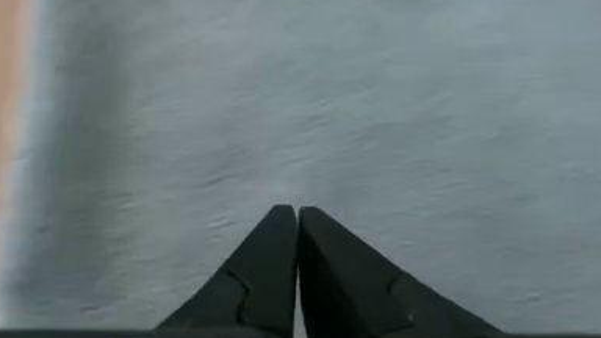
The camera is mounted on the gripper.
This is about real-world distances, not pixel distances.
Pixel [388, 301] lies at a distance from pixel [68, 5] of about 14.0 cm.
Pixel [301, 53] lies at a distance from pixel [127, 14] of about 5.7 cm.
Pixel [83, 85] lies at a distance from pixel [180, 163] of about 3.9 cm.
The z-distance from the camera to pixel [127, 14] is 15.6 cm.
